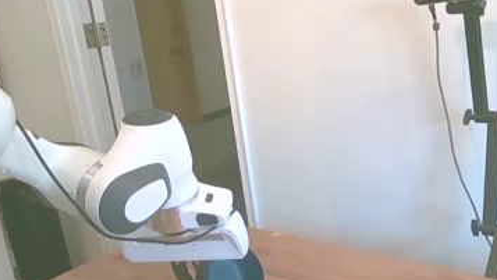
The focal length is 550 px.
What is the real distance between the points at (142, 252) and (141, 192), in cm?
19.9
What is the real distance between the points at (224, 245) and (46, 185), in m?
0.269
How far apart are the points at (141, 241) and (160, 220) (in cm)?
8.5
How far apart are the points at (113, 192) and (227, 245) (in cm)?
22.4
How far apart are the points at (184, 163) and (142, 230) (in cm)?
14.7
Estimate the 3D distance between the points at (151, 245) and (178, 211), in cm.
10.8
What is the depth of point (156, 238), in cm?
84.5
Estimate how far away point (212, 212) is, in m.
0.789
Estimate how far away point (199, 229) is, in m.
0.808
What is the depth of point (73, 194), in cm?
70.1
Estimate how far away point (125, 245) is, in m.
0.856
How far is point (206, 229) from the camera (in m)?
0.807
